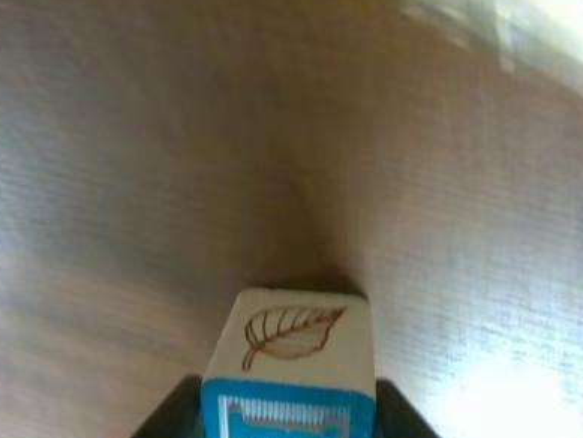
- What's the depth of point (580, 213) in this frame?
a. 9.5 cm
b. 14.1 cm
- a
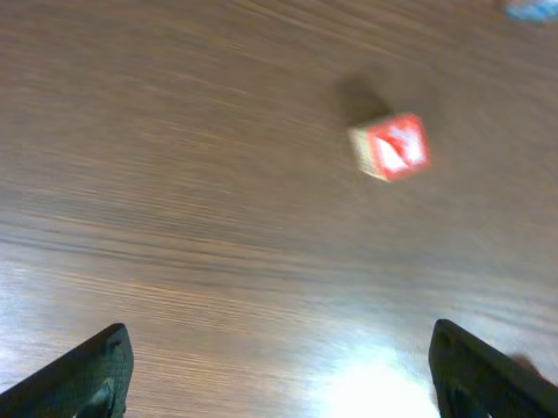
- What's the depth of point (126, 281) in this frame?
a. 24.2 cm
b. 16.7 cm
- a
